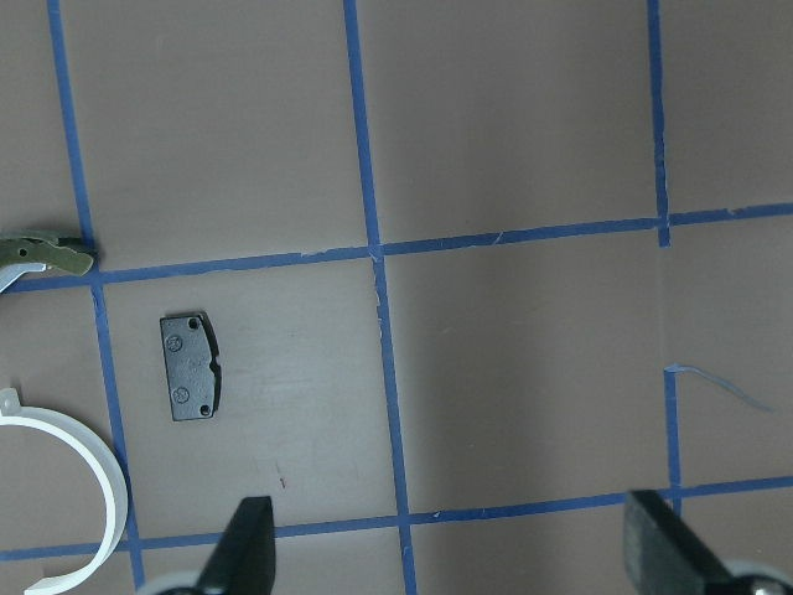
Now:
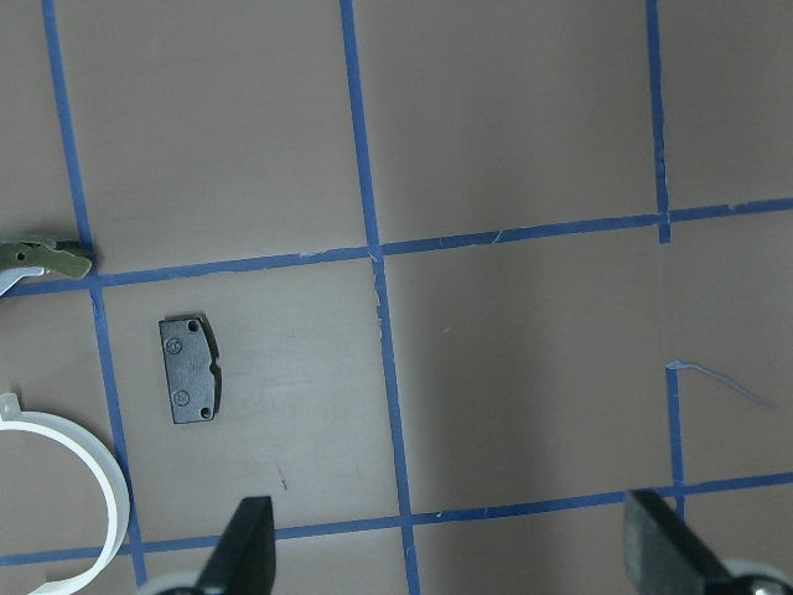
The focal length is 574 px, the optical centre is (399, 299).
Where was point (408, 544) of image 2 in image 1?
[405, 544]
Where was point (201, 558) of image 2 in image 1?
[200, 557]
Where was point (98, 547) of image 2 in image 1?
[96, 543]
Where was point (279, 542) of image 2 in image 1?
[278, 541]
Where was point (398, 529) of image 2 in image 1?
[395, 529]
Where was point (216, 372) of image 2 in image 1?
[216, 370]
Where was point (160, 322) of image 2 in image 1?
[161, 320]
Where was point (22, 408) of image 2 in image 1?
[22, 403]
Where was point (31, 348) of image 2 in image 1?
[32, 344]
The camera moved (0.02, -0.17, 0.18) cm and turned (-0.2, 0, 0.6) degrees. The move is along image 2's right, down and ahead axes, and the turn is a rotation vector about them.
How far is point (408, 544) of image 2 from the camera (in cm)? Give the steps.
Same point in image 1: (405, 544)
Lens distortion: small
With the camera's turn undone = (405, 544) rotated by (0.2, 0, -0.6) degrees = (408, 542)
Disparity in y = 542 - 544 = -2 px, too small to triangulate
Depth by eye ≈ 51.1 cm
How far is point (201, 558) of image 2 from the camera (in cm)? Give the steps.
Same point in image 1: (200, 557)
Lens distortion: small
With the camera's turn undone = (200, 557) rotated by (0.2, 0, -0.6) degrees = (203, 557)
Disparity in x = 203 - 201 = 2 px, too small to triangulate
Depth by eye ≈ 51.3 cm
